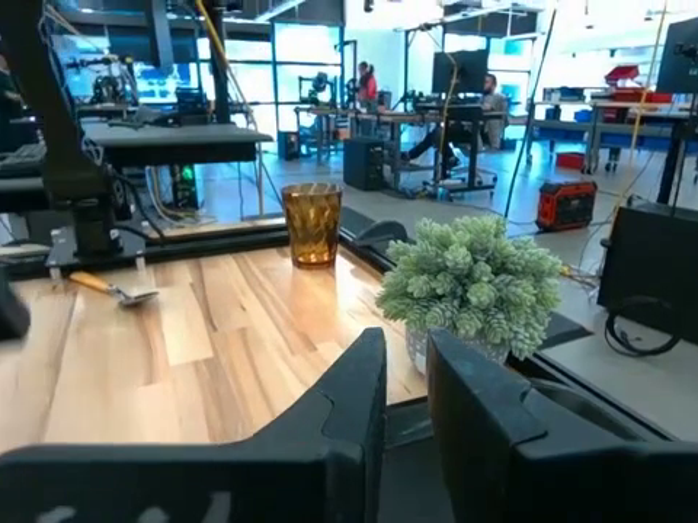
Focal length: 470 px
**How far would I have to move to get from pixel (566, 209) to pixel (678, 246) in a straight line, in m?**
1.593 meters

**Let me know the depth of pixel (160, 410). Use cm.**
39.0 centimeters

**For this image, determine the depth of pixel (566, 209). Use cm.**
361.9 centimeters

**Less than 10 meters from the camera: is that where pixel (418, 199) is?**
yes

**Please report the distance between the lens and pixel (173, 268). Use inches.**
27.8 inches

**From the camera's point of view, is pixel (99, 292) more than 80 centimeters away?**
no

